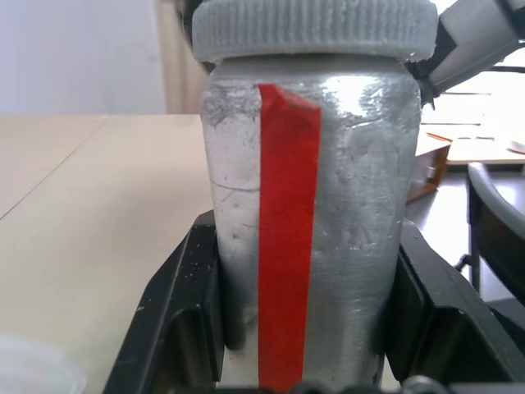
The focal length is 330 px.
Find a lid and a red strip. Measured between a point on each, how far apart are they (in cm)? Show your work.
Lid: pixel (398, 29), depth ≈ 5.5 cm
Red strip: pixel (290, 119), depth ≈ 5.5 cm
Difference in the image plane ≈ 2.4 cm
Depth difference = 5.5 - 5.5 = 0.0 cm
Total distance = √(difference in the image plane² + depth difference²) = √(2.4² + 0.0²) = 2.4 cm
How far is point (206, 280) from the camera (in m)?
0.063
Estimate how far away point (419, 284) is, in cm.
6.2
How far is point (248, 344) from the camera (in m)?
0.070
